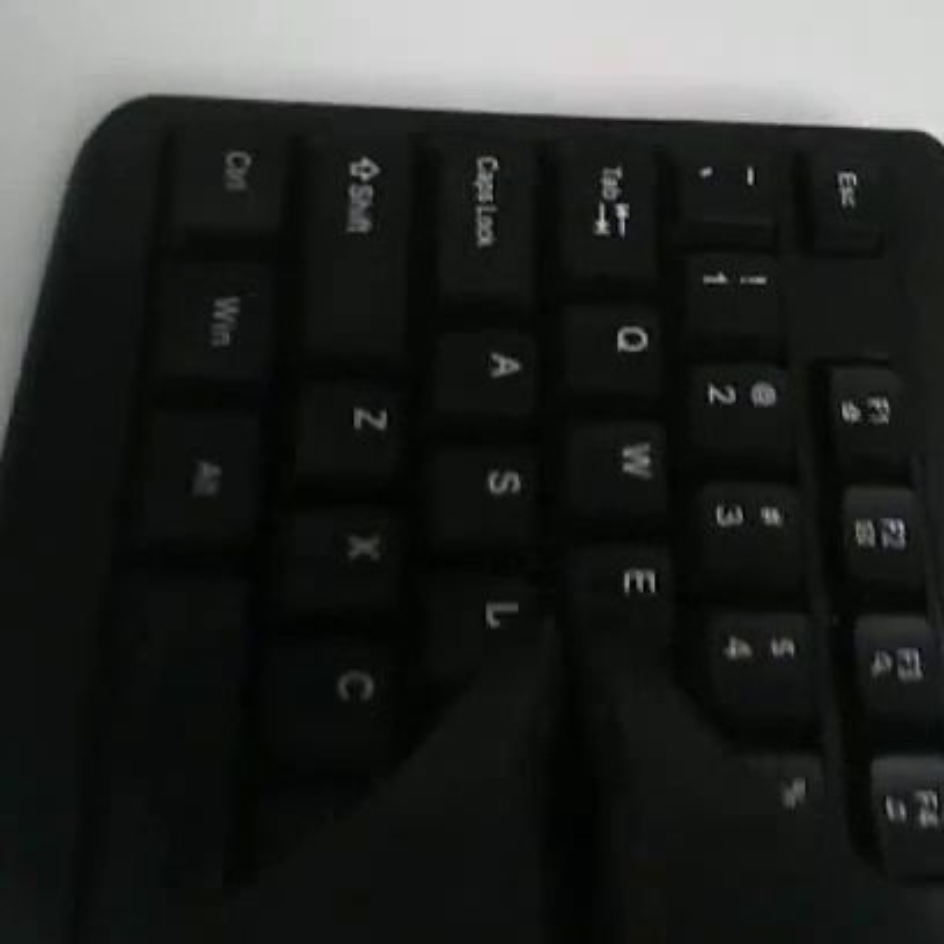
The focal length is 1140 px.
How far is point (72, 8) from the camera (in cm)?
19.4
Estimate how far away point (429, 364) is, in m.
0.164
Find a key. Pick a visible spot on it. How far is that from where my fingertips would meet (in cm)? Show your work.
Where the fingertips would meet: at (568, 754), depth: about 12.0 cm
Key: at (357, 248), depth: about 16.8 cm
Forward = object depth - fingertip depth = 16.8 - 12.0 = 4.8 cm
Right of the fingertips: about -3.1 cm
Down from the fingertips: about -6.1 cm
Straight-line distance = sqrt(forward^2 + right^2 + down^2) = sqrt(4.8^2 + (-3.1)^2 + (-6.1)^2) = 8.4 cm
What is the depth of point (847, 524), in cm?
16.1
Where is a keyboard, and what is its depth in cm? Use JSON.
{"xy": [394, 389], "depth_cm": 16.2}
